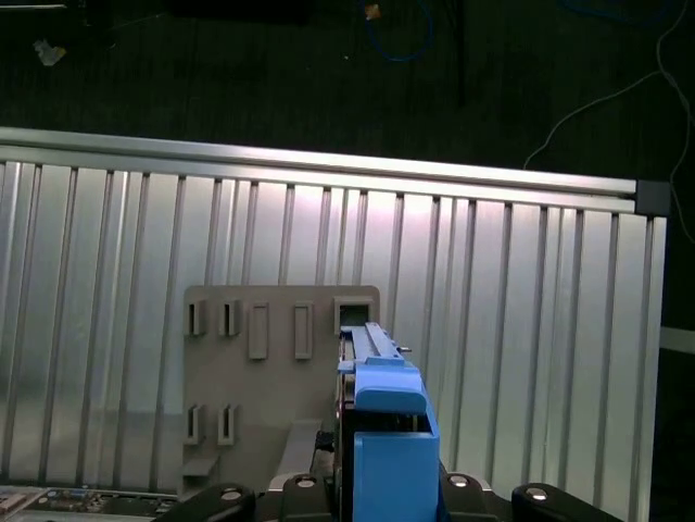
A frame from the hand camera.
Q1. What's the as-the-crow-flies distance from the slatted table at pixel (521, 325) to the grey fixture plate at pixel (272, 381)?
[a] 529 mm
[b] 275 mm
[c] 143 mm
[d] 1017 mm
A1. b

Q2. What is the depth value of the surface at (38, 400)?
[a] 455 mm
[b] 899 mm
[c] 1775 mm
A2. a

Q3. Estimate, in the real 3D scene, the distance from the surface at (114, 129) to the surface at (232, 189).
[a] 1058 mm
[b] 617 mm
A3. a

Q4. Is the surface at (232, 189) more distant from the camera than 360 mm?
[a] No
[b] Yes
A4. b

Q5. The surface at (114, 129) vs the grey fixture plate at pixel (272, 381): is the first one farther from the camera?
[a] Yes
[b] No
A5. a

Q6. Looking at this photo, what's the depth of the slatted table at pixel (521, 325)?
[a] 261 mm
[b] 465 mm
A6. b

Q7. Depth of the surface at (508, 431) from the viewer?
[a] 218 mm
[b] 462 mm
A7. b

